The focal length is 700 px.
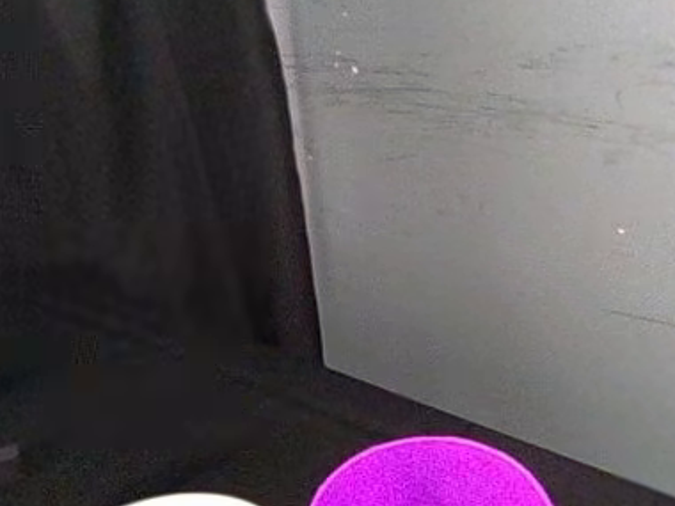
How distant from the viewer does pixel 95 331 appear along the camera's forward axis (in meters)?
0.676

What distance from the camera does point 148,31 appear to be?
830mm

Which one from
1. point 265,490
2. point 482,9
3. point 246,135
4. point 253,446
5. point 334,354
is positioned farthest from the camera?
point 334,354

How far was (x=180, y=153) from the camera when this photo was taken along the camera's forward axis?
2.881 ft

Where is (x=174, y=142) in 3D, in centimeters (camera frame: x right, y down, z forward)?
(-19.6, -13.2, 87.4)

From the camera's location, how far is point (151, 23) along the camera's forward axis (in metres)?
0.828

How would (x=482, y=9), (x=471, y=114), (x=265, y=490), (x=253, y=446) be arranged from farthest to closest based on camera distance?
1. (x=471, y=114)
2. (x=482, y=9)
3. (x=253, y=446)
4. (x=265, y=490)

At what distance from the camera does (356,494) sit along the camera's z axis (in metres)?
0.154

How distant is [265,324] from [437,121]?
37.1 cm

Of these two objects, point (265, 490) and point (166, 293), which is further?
point (166, 293)

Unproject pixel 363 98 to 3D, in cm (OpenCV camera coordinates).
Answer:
(3.1, -17.7, 82.1)

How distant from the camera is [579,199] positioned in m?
0.686

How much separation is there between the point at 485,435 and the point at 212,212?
1.755 feet

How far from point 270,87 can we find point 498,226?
31.2cm

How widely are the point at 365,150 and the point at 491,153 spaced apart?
0.170 meters

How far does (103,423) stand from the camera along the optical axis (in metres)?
0.538

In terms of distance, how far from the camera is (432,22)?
729 mm

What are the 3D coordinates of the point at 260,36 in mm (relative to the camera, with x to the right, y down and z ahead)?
(-87, -247, 827)

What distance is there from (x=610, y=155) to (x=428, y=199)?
21.9 centimetres

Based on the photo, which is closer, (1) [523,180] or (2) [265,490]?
(2) [265,490]

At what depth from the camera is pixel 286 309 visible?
3.095 ft

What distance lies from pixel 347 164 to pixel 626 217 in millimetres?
345

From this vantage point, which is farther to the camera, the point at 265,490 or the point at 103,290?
the point at 103,290
